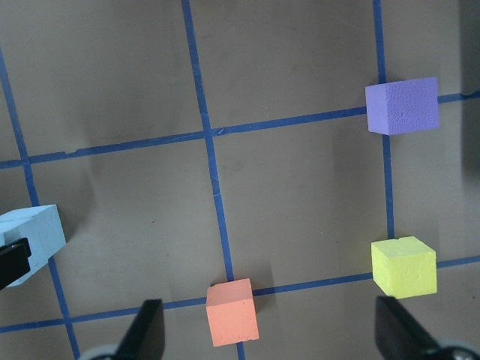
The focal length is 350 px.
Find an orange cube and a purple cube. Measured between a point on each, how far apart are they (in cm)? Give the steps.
Orange cube: at (233, 310), depth ≈ 44.6 cm
Purple cube: at (403, 105), depth ≈ 40.0 cm
Gap in the image plane ≈ 32.0 cm
Depth gap = 44.6 − 40.0 = 4.6 cm
Straight-line distance = √(gap in the image plane² + depth gap²) = √(32.0² + 4.6²) = 32.3 cm
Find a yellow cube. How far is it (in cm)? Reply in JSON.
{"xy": [404, 265], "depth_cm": 44.2}
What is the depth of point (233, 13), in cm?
43.3
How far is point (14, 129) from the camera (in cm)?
45.2
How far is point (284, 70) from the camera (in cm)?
44.9
